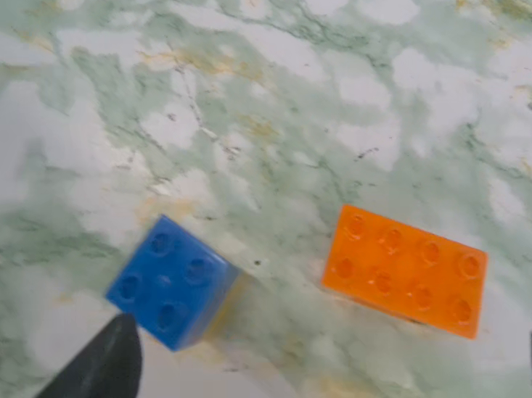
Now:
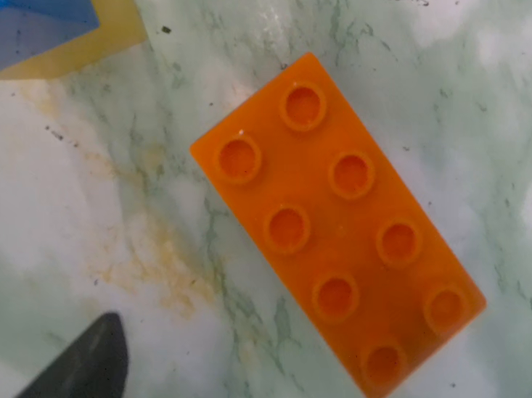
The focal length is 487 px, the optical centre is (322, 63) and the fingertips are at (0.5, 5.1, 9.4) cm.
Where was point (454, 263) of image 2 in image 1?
[463, 246]
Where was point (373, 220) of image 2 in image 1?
[415, 252]
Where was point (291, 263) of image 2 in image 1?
[393, 298]
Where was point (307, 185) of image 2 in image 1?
[377, 259]
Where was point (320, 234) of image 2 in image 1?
[397, 276]
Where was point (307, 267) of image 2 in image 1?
[401, 294]
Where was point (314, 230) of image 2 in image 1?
[394, 277]
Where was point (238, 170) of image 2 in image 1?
[347, 273]
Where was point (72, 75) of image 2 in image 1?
[222, 327]
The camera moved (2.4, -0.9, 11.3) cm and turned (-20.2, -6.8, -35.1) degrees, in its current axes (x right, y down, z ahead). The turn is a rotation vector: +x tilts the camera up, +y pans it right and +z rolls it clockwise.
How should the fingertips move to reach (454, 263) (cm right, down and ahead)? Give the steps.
Same point in image 1: (463, 246)
Lens distortion: small
Without the rotation = (463, 246) rotated by (20.2, 6.8, 35.1) degrees = (434, 139)
Parallax in y = 139 - 263 = -124 px
Pixels from centre = 139 - 63 = 76 px
Depth = (focal length · move down - pixels from centre · move ahead) / parallax = (487 · (-0.9) - 76 · 11.3) / (-124) = (-438.3 - 858.8) / (-124) = -1297.1 / (-124) = 10.5 cm
Right of the camera ≈ 2.8 cm
Down from the camera ≈ 4.0 cm
From the fingertips = (right, down, depth) - fingertips = (2.8, 4.0, 10.5) - (0.5, 5.1, 9.4) = (2.3, -1.1, 1.1) cm
Between the fingers? maybe
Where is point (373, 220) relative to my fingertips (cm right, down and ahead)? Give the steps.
Same point in image 1: (415, 252)
Lens distortion: small
Without the rotation = (415, 252) rotated by (20.2, 6.8, 35.1) degrees = (394, 117)
Parallax in y = 117 - 220 = -103 px
Pixels from centre = 117 - 63 = 54 px
Depth = (focal length · move down - pixels from centre · move ahead) / parallax = (487 · (-0.9) - 54 · 11.3) / (-103) = (-438.3 - 610.2) / (-103) = -1048.5 / (-103) = 10.2 cm
Right of the camera ≈ 1.1 cm
Down from the camera ≈ 3.1 cm
From the fingertips = (right, down, depth) - fingertips = (1.1, 3.1, 10.2) - (0.5, 5.1, 9.4) = (0.6, -2.0, 0.8) cm
Between the fingers? no
